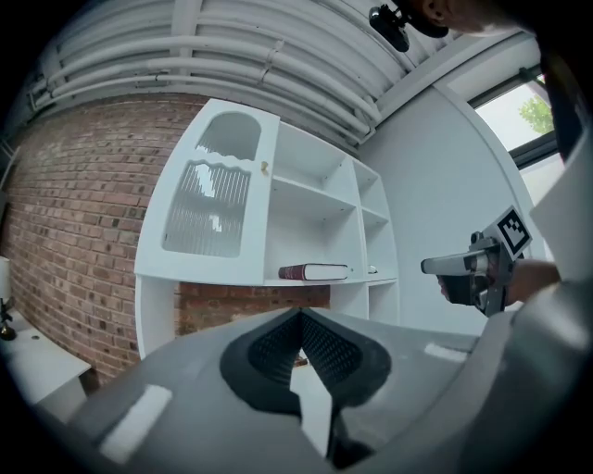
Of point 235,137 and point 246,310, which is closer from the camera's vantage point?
point 235,137

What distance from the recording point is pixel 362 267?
0.516 metres

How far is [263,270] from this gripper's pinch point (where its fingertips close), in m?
0.229

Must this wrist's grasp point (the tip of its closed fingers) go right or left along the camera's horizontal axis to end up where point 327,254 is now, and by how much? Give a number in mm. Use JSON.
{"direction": "right", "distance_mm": 148}

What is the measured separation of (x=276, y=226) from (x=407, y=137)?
1.307 metres

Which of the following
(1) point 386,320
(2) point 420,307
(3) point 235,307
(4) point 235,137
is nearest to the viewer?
(4) point 235,137

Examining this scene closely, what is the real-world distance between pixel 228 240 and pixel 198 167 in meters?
0.222

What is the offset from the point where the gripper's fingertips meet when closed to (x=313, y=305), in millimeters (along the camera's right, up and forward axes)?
(77, -314, 595)

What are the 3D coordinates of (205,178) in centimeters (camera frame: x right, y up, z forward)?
(-24.1, 15.6, 31.0)

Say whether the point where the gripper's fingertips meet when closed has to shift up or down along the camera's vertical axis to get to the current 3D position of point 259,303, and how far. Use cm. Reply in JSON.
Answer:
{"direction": "down", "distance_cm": 24.3}

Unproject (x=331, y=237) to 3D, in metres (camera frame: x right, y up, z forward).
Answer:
(0.172, 0.002, 0.706)

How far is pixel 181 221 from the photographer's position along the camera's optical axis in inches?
10.46

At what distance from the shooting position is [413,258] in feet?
2.656

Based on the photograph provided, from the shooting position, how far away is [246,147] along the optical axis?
1.239 feet

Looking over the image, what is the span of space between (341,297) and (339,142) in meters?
1.433

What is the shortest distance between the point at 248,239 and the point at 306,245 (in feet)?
1.331

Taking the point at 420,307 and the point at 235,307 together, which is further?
the point at 420,307

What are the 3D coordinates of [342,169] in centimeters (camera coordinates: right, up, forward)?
(23.8, 36.4, 68.5)

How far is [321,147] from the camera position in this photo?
24.38 inches

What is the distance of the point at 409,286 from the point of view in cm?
80.6

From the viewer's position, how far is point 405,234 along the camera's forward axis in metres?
0.886

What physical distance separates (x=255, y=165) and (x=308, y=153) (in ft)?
1.320

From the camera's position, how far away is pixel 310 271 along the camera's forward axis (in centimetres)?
37.1

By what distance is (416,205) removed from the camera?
0.819 metres

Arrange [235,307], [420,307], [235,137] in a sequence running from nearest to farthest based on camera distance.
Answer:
[235,137]
[235,307]
[420,307]

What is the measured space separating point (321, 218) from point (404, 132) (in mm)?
1145

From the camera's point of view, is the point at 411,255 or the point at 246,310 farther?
the point at 411,255
